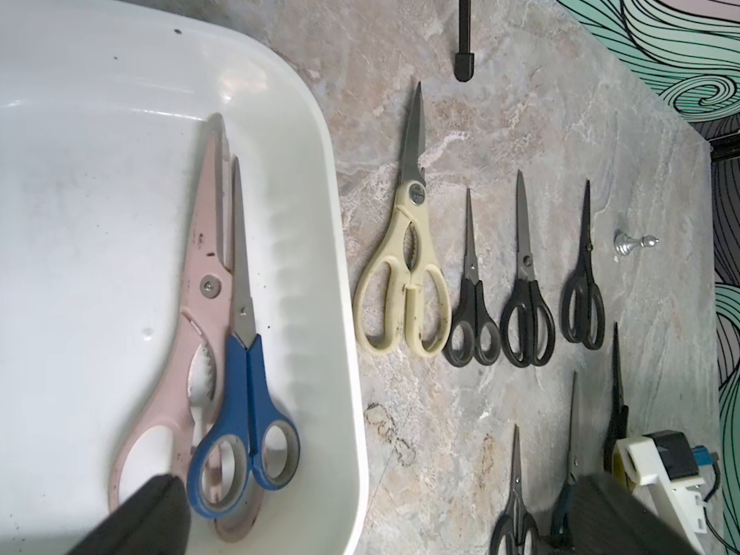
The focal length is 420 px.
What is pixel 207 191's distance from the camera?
23.0 cm

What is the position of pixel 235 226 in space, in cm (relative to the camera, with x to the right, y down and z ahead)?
(-7.6, -2.8, 24.0)

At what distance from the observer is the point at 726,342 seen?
0.699 meters

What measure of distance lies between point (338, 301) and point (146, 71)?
5.32 inches

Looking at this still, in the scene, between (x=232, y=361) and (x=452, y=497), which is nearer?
(x=232, y=361)

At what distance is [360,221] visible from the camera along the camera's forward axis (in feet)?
0.986

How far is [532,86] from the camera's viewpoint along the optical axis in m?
0.429

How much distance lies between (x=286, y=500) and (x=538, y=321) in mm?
262

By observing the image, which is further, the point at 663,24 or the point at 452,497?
the point at 663,24

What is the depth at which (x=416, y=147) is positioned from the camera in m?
0.325

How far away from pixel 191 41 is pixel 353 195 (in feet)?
0.461

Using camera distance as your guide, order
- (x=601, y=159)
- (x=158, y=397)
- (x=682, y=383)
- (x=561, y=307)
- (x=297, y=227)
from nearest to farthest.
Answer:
(x=158, y=397)
(x=297, y=227)
(x=561, y=307)
(x=601, y=159)
(x=682, y=383)

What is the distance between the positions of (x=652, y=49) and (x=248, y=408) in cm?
65.2

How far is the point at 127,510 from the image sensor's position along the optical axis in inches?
3.28

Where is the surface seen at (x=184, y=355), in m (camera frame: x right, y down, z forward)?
(-0.093, 0.036, 0.216)

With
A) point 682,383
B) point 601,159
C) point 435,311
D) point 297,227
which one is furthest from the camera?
point 682,383

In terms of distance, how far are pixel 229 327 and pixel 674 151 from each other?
690 mm

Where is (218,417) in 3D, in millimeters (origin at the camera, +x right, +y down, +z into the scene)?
(-76, 65, 219)

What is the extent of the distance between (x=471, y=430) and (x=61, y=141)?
0.325 m

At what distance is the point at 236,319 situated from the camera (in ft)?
0.754

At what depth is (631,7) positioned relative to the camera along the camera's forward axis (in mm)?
488

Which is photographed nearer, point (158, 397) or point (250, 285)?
point (158, 397)

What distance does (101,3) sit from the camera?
0.519 ft
